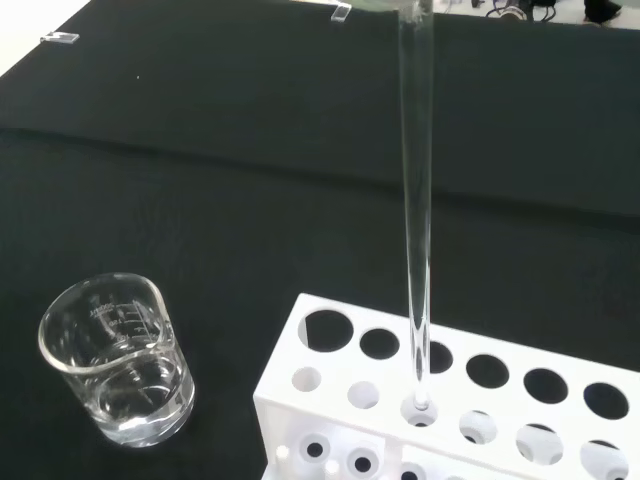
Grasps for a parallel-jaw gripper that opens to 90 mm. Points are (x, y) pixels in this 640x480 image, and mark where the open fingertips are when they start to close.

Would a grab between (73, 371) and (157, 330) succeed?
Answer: No

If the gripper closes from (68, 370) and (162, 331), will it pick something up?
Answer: No

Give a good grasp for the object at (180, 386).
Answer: [[38, 388], [187, 314]]

